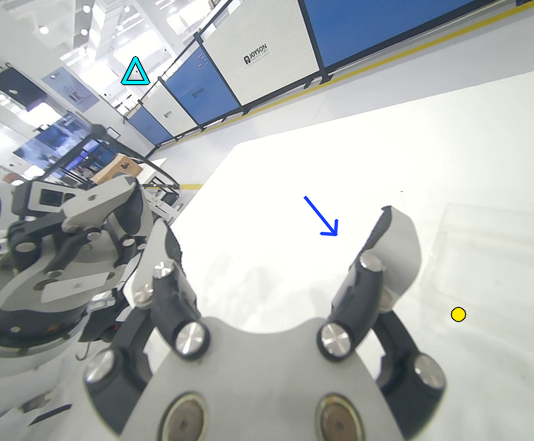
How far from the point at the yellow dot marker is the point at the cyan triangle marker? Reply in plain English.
In the real scene, the point at the cyan triangle marker and the point at the yellow dot marker are separated by 601.7cm, point to point.
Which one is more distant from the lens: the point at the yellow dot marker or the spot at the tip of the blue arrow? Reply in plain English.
Ranking the point at the yellow dot marker and the spot at the tip of the blue arrow by depth, the farther comes out as the spot at the tip of the blue arrow.
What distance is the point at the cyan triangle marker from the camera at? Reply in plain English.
The point at the cyan triangle marker sits 408.2cm from the camera.
